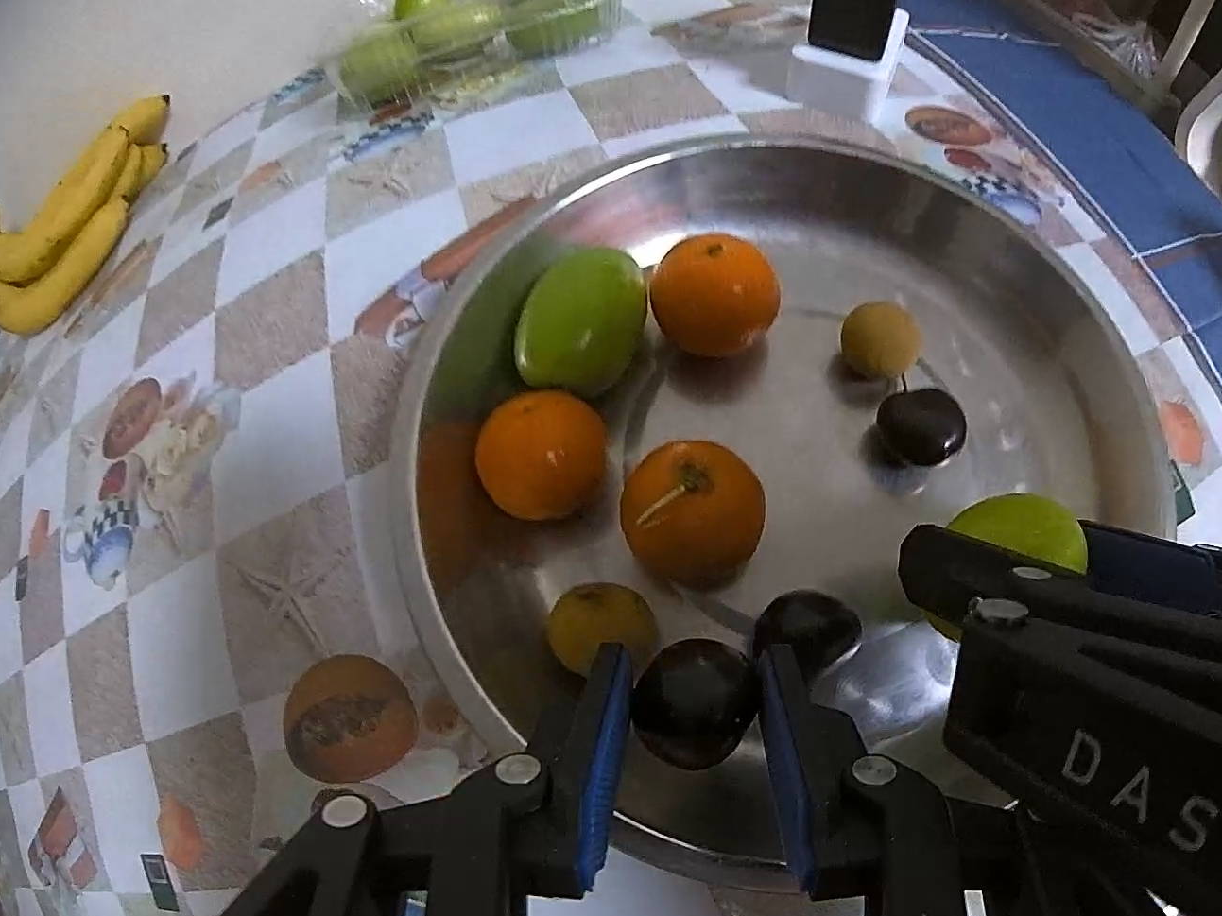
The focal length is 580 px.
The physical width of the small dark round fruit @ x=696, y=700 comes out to 0.023m.
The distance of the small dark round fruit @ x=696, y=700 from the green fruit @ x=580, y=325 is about 0.104m.
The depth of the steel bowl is 0.174m.
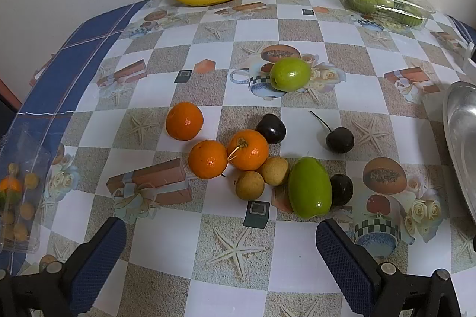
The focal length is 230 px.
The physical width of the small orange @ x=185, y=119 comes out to 0.036m.
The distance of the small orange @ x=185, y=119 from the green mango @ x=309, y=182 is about 0.127m.
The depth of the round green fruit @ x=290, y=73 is 0.220m.
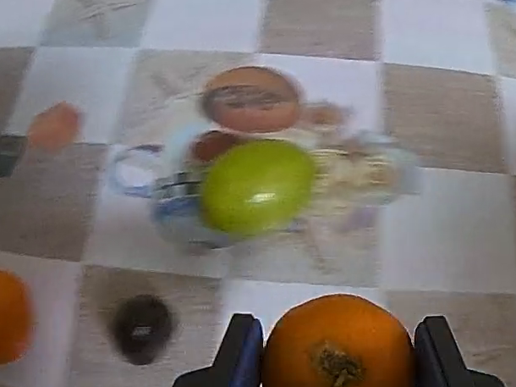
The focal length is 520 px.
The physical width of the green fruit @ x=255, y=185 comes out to 0.044m.
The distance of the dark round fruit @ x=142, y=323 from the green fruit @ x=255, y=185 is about 0.068m.
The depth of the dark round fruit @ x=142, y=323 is 0.183m.
